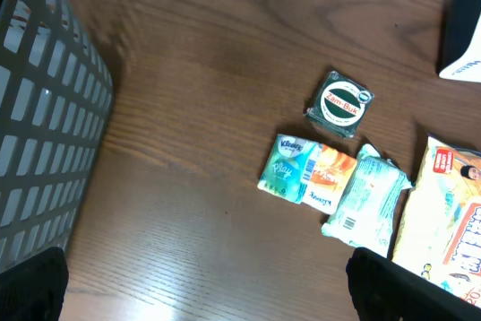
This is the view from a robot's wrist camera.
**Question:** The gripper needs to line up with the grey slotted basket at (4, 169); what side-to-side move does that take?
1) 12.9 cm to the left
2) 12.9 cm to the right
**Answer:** 1)

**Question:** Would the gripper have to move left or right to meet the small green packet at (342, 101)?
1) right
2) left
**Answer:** 1)

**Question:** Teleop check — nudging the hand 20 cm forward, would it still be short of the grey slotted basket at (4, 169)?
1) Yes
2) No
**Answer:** 2)

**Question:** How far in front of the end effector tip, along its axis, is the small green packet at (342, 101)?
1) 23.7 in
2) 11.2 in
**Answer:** 2)

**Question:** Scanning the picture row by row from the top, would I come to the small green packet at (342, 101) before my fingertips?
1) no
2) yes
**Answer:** 2)

